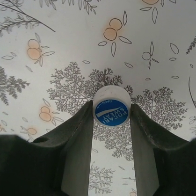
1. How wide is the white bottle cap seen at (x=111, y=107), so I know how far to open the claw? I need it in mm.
It measures about 28 millimeters.
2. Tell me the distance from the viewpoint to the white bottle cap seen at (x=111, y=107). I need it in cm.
Maybe 13.5 centimeters.
